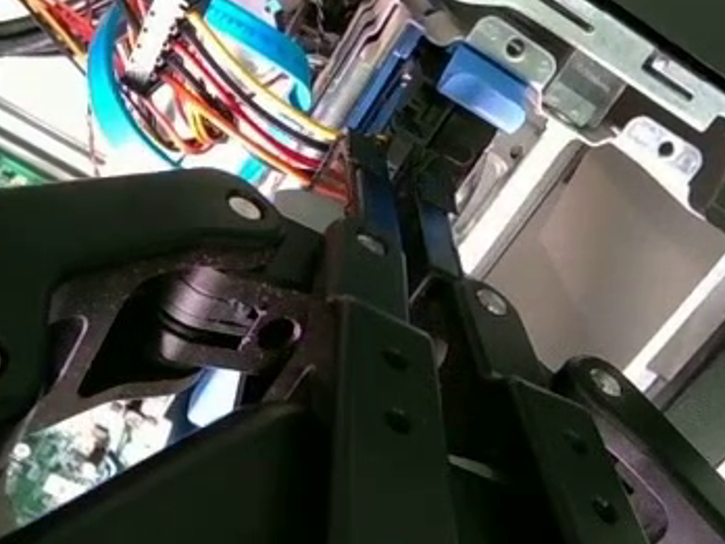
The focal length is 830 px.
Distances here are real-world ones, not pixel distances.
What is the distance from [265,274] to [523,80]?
0.238ft

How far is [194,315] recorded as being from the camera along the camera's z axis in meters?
0.109

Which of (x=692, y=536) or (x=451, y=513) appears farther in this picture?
(x=692, y=536)

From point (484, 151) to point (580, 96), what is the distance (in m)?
0.021

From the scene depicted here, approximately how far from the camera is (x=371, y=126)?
0.169 m

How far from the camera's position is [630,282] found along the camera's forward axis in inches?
8.30

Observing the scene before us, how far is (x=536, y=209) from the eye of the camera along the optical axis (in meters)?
0.326

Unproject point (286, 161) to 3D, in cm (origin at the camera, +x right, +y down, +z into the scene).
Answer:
(-1.5, -2.2, 16.0)

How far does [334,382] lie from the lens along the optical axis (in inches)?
3.40

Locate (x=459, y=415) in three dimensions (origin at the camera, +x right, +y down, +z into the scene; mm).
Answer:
(13, 19, 110)

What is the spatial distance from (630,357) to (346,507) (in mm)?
124

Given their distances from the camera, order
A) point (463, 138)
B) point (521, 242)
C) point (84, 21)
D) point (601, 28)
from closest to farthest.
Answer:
point (601, 28) < point (463, 138) < point (84, 21) < point (521, 242)

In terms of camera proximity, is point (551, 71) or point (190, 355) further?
point (551, 71)

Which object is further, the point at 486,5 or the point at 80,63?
the point at 80,63

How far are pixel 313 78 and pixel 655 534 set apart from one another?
0.152m

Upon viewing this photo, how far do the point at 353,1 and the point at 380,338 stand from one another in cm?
19.4

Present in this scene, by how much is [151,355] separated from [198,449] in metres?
0.036

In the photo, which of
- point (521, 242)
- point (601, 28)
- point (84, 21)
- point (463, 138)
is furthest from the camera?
point (521, 242)

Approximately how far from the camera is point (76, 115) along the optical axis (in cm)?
31.1

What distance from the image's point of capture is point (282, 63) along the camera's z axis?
0.202 metres

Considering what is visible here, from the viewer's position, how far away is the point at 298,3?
0.279m

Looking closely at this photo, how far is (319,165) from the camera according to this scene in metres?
0.160

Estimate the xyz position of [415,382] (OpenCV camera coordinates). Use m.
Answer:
(0.006, 0.012, 0.091)
